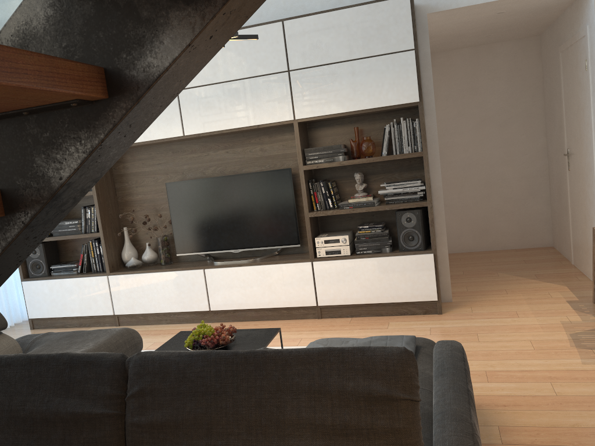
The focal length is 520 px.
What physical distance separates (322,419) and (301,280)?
3379mm

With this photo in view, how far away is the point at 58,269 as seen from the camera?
514 centimetres

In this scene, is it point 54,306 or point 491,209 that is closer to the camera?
point 54,306

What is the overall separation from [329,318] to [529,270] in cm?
217

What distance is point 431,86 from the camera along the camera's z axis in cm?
422

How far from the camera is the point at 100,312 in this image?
195 inches

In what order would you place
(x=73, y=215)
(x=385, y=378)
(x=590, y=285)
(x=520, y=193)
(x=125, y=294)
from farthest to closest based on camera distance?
(x=520, y=193), (x=73, y=215), (x=125, y=294), (x=590, y=285), (x=385, y=378)

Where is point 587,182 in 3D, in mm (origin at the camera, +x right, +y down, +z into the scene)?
(2488, -347, 4427)

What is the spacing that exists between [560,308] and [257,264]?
2445 millimetres

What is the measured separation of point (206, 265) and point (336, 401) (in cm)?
374

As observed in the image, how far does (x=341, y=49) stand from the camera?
4.01 m

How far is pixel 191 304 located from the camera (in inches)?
185

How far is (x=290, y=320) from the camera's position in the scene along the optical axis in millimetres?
4467

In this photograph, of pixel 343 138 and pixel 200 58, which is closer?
pixel 200 58

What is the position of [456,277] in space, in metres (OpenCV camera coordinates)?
(1.61, 0.55, 5.19)

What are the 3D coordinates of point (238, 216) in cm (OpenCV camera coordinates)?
(-53, -6, 466)

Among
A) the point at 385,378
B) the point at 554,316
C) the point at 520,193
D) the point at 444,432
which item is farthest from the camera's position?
the point at 520,193

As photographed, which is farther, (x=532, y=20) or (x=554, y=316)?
(x=532, y=20)

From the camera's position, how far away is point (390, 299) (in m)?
4.22

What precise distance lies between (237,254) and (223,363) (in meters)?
3.78

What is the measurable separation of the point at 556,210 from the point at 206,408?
219 inches

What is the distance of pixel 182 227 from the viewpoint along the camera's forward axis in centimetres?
481

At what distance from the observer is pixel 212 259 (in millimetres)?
4819
